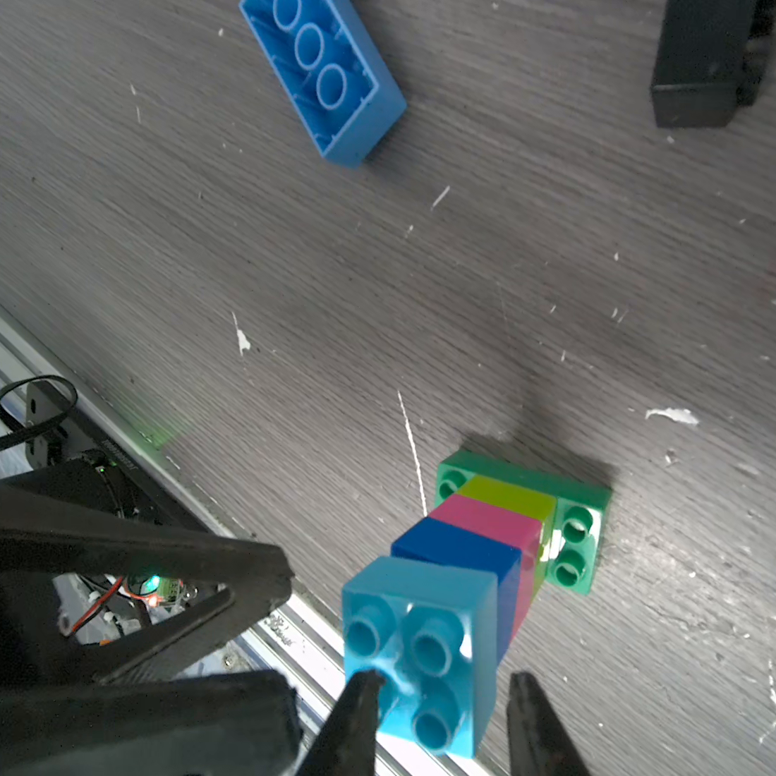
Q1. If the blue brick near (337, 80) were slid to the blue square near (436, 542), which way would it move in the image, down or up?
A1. down

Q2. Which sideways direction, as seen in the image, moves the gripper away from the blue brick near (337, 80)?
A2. right

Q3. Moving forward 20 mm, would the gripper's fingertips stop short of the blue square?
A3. yes

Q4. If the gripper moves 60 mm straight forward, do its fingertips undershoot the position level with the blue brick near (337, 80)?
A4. yes

